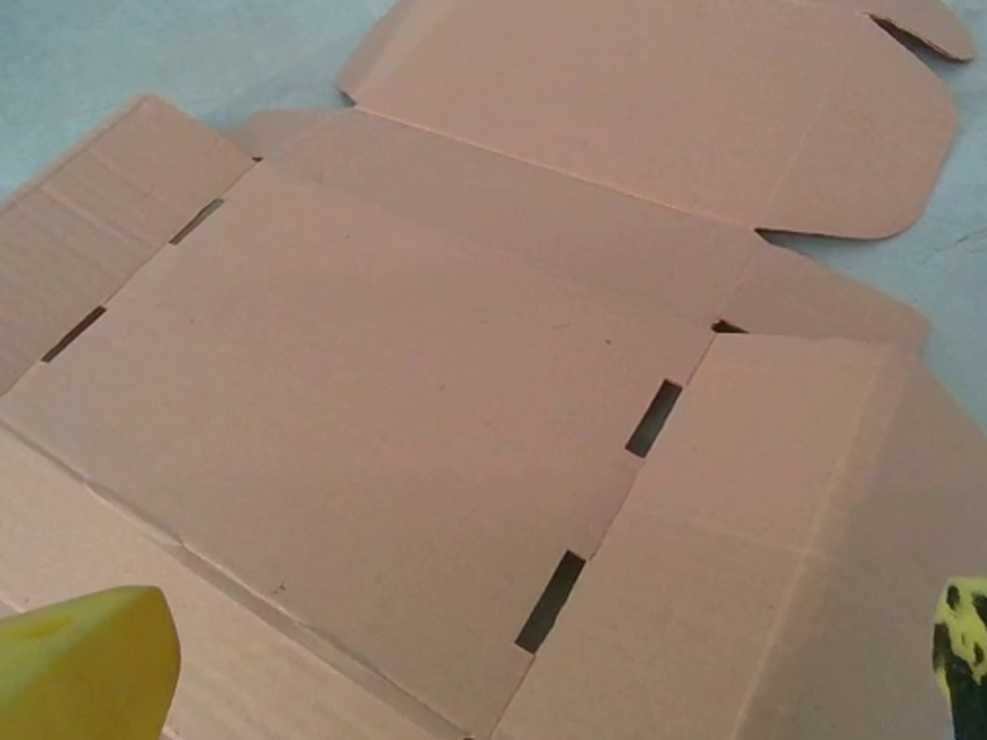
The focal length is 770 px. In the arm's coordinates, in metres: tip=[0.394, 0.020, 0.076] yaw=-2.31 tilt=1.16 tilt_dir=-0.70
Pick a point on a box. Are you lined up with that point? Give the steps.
Box: pixel (520, 480)
Spot straight below the gripper: (577, 720)
Error right in the image ≈ -0.010 m
Error up in the image ≈ 0.046 m
Image right, in the arm's axes = (cos(yaw), sin(yaw)) = (cos(-2.31), sin(-2.31)) = (-0.674, -0.739)
Image up, in the arm's axes = (-sin(yaw), cos(yaw)) = (0.739, -0.674)
Move = error right * image right + error up * image up = -0.010 * (-0.674, -0.739) + 0.046 * (0.739, -0.674) = (0.041, -0.024) m
Target = tip + move = (0.394, 0.020) + (0.041, -0.024) = (0.435, -0.004) m
Length of the move = sqrt(0.041^2 + (-0.024)^2) = 0.048 m
Lined up (within 0.02 m)? 0.048 >= 0.02, so no
